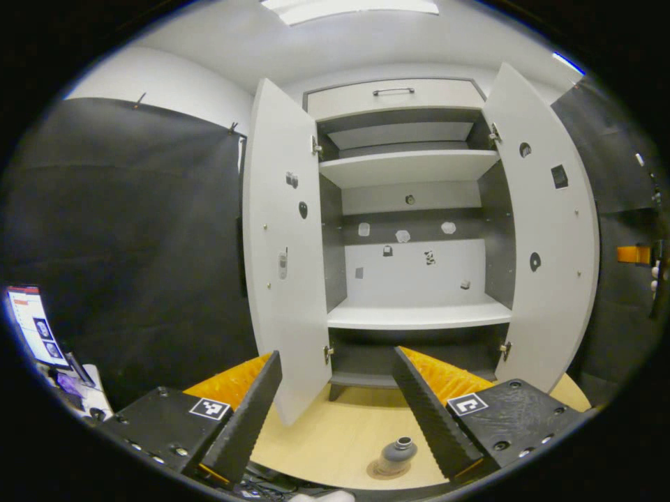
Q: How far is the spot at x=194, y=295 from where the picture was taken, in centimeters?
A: Close to 83.2 centimetres.
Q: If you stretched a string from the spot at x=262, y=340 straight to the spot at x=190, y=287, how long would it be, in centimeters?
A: I'd say 76.1 centimetres.
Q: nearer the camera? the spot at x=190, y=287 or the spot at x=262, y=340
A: That's the spot at x=262, y=340.
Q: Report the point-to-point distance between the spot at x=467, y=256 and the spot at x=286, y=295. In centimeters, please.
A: Roughly 59.0 centimetres.
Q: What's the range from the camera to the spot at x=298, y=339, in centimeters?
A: Maybe 37.5 centimetres.
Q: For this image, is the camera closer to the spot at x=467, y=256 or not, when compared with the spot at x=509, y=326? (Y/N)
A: N.
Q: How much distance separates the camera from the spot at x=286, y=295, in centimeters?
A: The camera is 35.3 centimetres from the spot at x=286, y=295.
